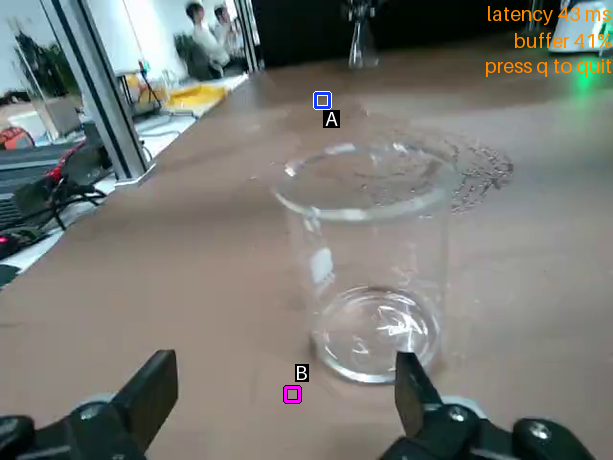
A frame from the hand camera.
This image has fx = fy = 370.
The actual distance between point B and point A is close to 0.82m.
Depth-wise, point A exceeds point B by 0.70m.
